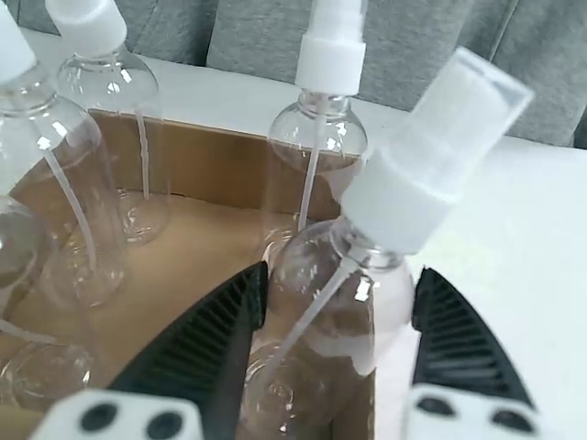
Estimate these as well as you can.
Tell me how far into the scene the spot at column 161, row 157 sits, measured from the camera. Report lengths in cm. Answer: About 22.2 cm from the camera.
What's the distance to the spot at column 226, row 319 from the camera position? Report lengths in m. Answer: It's about 0.110 m away.
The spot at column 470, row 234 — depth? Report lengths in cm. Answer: It's about 28.7 cm away.
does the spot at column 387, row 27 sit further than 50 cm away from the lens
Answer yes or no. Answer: no
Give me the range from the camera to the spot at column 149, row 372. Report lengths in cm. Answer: Close to 8.5 cm.
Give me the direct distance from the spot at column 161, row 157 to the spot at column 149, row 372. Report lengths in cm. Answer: Just about 15.8 cm.
